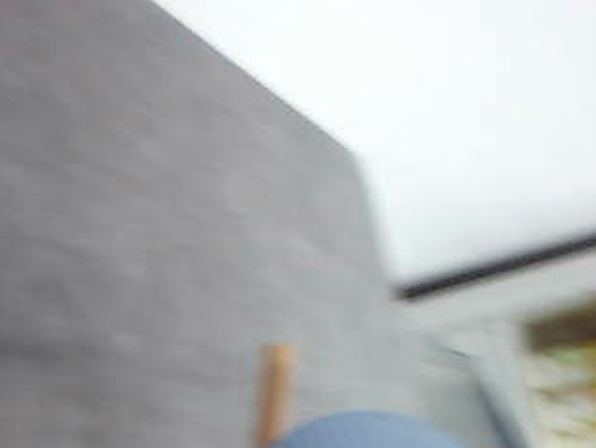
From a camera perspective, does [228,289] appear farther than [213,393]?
Yes

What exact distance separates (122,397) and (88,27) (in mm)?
252

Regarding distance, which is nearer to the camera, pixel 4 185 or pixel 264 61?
pixel 4 185

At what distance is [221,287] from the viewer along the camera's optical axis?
63.7cm

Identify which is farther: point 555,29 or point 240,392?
point 555,29

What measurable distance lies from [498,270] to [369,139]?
74.2 cm

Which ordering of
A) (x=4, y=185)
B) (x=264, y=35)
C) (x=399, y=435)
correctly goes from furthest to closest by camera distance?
(x=264, y=35) → (x=4, y=185) → (x=399, y=435)

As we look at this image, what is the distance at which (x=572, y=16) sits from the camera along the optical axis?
0.861m

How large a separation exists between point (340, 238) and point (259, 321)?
0.806 feet

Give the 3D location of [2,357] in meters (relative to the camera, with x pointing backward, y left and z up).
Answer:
(-0.412, 0.146, -0.066)

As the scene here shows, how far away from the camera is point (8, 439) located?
39.8 centimetres

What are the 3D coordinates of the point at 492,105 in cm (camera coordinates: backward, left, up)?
(-99.7, -21.0, 12.7)

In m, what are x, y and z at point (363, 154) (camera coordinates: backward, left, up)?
(-1.042, -0.076, 0.080)

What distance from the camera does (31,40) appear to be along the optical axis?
51.7 centimetres

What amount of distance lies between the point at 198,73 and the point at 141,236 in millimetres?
200

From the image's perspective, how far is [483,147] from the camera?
3.581ft

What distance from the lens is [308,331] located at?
29.68 inches

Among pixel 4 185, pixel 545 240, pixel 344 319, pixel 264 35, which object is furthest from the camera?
pixel 545 240

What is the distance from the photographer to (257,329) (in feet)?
2.191

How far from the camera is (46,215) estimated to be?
1.573 ft

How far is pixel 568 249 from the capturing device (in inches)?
63.14

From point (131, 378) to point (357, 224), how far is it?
0.491 metres

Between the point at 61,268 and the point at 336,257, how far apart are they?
1.421 ft
